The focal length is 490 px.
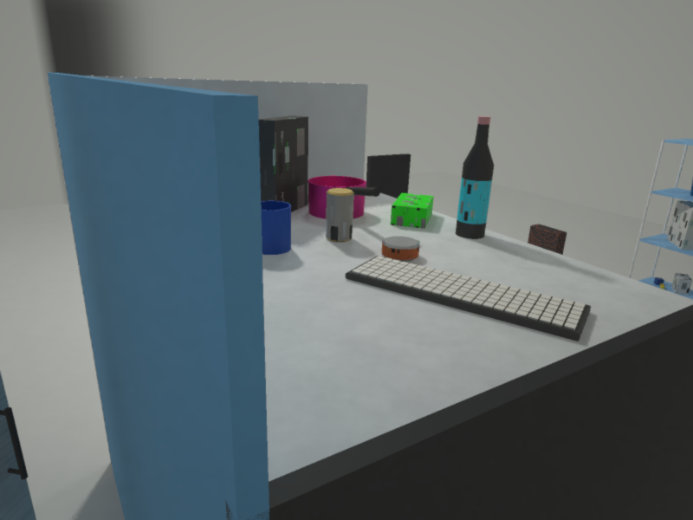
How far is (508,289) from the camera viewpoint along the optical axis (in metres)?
0.93

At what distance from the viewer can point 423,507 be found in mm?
383

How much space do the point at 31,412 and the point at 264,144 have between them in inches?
57.80

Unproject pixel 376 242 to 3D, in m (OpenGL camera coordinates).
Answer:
(0.074, 0.044, -1.218)

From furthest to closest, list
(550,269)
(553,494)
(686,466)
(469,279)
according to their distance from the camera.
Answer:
(550,269) > (469,279) > (686,466) > (553,494)

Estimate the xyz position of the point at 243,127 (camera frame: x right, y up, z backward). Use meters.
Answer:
(-0.045, 0.058, -0.215)

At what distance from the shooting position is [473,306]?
0.85m

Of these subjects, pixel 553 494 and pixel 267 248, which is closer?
pixel 553 494

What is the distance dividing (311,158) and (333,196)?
58.3cm

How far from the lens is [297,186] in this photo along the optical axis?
1.47m

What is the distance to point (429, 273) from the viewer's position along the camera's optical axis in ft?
3.24

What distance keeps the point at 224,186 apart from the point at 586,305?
32.15 inches

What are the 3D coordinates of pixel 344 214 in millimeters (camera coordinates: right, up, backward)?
(-5, 109, -1181)

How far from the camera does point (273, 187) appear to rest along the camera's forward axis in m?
1.35

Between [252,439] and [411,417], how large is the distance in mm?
352

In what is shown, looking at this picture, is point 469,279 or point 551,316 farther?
point 469,279

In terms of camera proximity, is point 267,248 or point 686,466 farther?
point 267,248

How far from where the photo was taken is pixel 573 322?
799 mm

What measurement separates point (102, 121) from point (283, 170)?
885 mm

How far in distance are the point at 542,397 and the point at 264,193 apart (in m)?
1.07

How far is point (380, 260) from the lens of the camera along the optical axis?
1.05m

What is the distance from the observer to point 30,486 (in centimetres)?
156.9

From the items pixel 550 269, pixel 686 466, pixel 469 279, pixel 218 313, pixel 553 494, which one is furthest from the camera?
pixel 550 269
